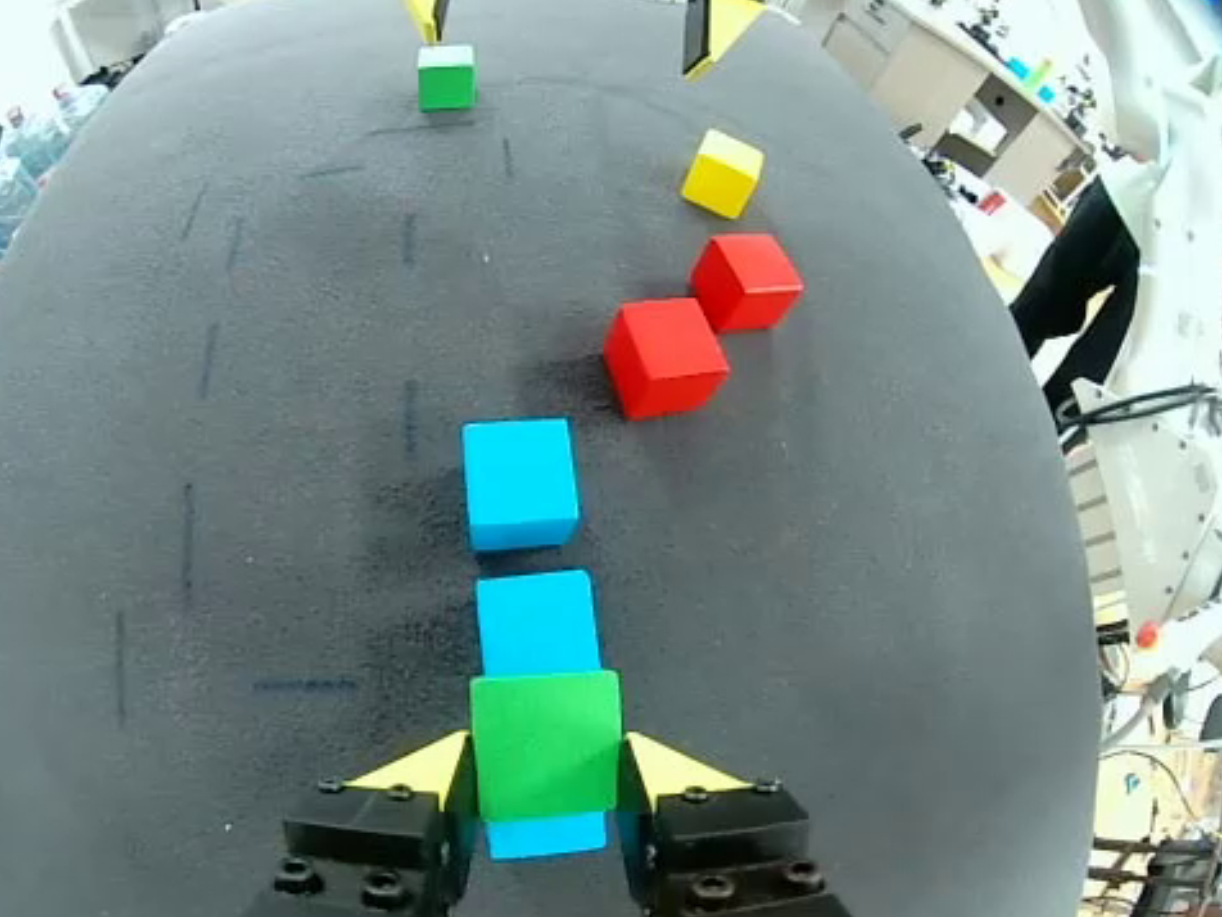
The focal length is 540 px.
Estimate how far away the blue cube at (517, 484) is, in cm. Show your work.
Physical size ≈ 2.9 cm
Edge pixels: (468, 488), (573, 480)
Size in pixels = sqrt((573 - 468)^2 + (488 - 480)^2) = 105 px
Distance = focal length * physical size / size in pixels = 540 * 2.9 / 105 = 14.9 cm
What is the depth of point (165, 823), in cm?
13.7
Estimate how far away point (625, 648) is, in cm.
17.1
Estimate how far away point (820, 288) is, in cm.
22.2
